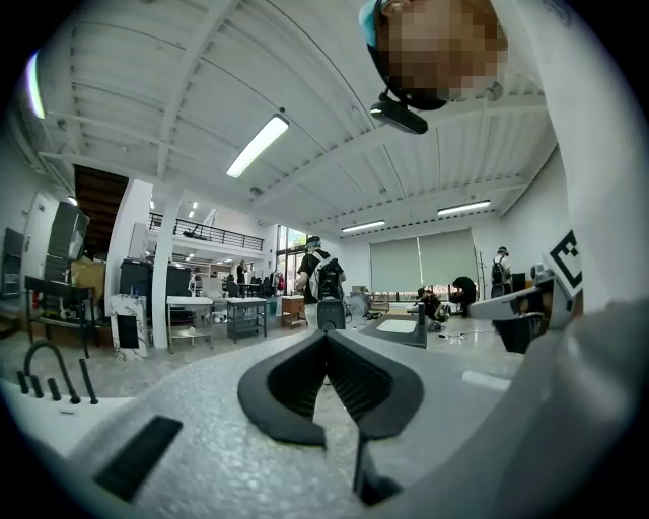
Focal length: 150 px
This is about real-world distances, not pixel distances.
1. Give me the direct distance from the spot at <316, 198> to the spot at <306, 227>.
1.51m
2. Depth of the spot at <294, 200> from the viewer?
3.26m
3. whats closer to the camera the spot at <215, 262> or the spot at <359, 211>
the spot at <359, 211>
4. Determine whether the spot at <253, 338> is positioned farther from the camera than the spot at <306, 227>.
no
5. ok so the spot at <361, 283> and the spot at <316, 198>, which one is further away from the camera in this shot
the spot at <361, 283>
